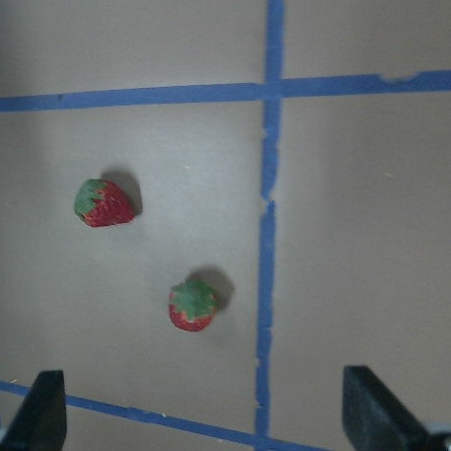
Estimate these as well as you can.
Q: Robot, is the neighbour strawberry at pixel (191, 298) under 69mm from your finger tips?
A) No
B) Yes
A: A
